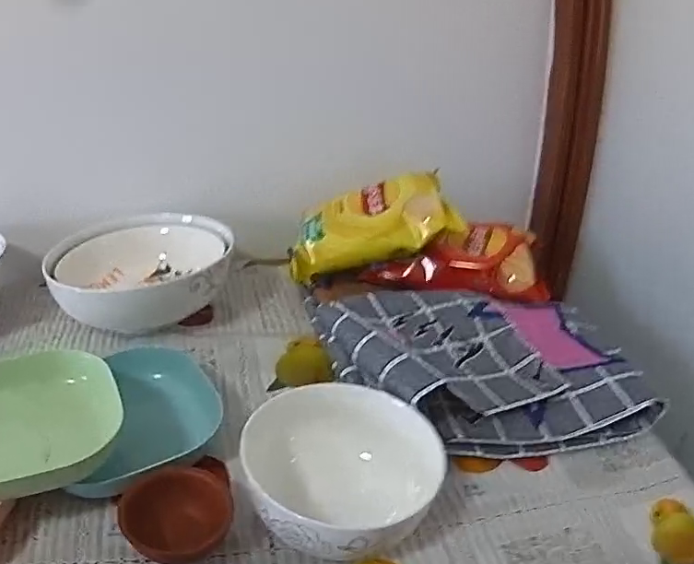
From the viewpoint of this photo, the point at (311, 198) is 27.5 in away.
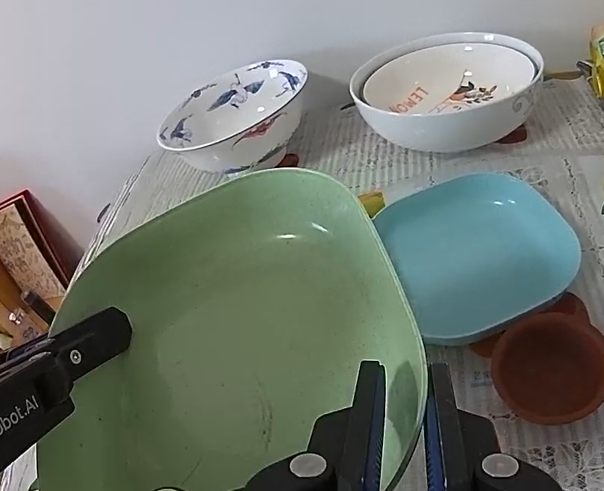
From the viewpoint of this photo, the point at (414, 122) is 14.7 in away.
